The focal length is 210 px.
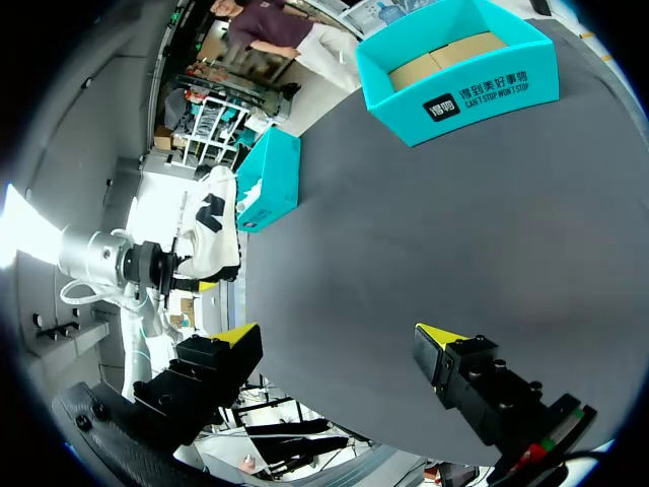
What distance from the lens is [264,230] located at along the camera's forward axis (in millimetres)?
872

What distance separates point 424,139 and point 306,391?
2.418 feet

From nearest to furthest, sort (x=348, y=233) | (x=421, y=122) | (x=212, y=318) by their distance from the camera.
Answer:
(x=421, y=122) → (x=348, y=233) → (x=212, y=318)

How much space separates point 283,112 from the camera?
2.829 metres

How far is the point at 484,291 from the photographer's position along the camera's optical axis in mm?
268

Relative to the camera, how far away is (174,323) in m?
3.198

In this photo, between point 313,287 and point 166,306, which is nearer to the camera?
point 166,306

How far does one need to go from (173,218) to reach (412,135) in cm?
470.3

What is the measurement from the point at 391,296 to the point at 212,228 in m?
0.366

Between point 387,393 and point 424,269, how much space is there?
10.47 inches

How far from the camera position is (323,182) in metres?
0.598

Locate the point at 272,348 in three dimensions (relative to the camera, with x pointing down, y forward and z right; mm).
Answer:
(378, 728, -253)

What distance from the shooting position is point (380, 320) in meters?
0.405

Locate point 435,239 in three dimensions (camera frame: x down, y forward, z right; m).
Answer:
(-0.017, 0.343, 0.169)

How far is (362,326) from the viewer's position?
0.435m

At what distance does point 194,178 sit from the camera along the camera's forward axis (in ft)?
12.480

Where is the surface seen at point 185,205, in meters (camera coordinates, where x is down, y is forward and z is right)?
(-0.897, 3.428, -3.092)

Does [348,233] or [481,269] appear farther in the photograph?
[348,233]

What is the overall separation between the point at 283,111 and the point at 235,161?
200.6 centimetres

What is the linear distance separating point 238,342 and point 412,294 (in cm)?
33.6

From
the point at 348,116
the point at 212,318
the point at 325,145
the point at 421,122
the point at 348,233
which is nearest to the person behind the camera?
the point at 421,122

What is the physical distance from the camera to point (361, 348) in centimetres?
42.9

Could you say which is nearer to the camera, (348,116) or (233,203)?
(233,203)
